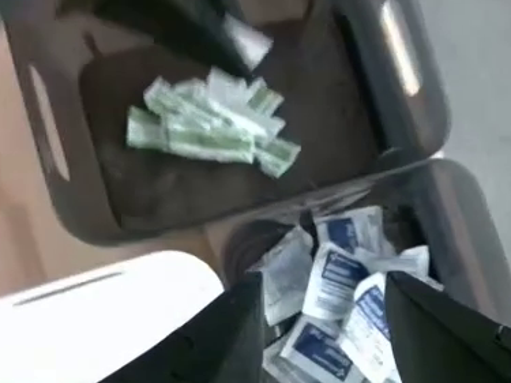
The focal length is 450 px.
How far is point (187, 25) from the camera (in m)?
0.18
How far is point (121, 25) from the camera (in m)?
0.18
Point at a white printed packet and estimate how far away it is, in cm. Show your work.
Location: (285, 263)
Edge pixels: (283, 239), (283, 320)
Apparent size = 320 − 239 = 81 px
Real size ≈ 5.0 cm
Depth = focal length × real size / apparent size = 450 × 5.0 / 81 = 27.8 cm
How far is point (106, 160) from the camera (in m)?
0.27
